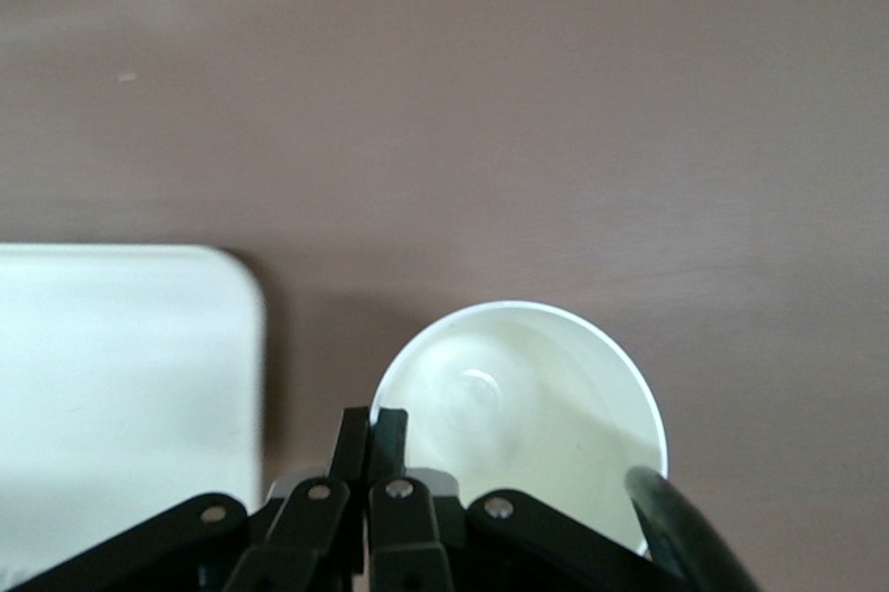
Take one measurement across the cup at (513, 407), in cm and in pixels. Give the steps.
Actual size ≈ 7.5 cm
Opposite edges: (386, 372), (666, 449)
Apparent size = √((666 - 386)² + (449 - 372)²) = 290 px
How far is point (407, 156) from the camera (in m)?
0.282
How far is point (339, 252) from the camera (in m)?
0.280
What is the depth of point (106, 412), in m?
0.272
